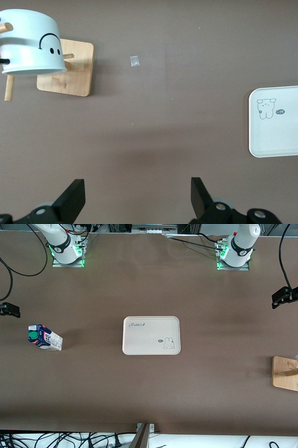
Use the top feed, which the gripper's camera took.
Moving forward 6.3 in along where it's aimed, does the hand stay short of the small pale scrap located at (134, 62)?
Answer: Yes
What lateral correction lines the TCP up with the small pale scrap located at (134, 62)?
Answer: Left by 38 mm
